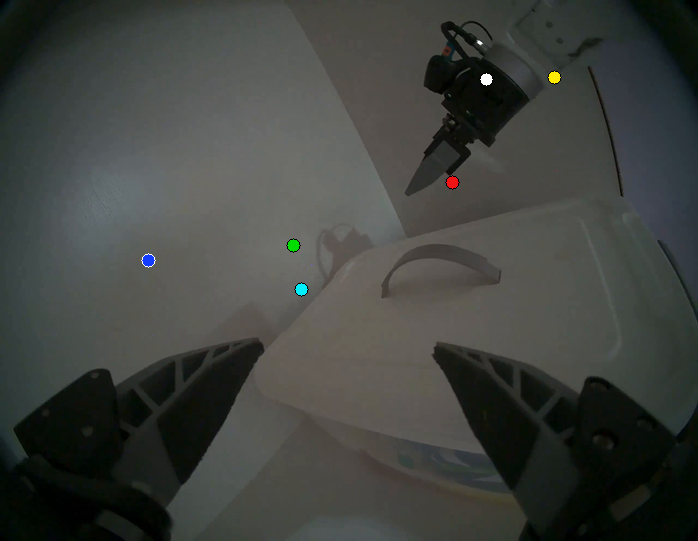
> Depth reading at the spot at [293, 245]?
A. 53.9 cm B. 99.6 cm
A. 53.9 cm
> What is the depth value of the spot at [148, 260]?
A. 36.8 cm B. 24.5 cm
A. 36.8 cm
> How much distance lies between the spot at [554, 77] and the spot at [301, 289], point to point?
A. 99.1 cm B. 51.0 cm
B. 51.0 cm
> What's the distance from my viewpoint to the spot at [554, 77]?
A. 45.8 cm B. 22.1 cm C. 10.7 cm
B. 22.1 cm
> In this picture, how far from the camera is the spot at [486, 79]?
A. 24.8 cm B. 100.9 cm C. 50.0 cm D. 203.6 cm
A. 24.8 cm
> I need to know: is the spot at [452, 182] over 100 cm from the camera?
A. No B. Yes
A. No
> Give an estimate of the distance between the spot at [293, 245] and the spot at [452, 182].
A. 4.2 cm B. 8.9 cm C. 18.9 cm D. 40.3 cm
D. 40.3 cm
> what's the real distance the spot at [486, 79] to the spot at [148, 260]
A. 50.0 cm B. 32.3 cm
A. 50.0 cm
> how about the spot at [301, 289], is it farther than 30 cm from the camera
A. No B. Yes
B. Yes
